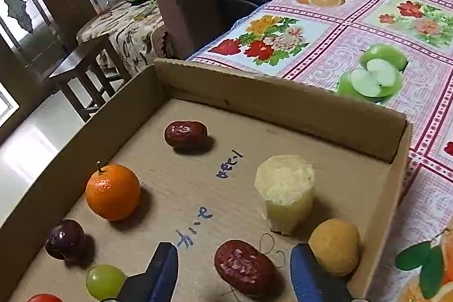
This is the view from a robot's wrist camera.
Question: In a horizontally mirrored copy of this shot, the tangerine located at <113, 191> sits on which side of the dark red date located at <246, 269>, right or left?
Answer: right

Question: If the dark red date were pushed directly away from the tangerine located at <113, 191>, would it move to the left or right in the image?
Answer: right

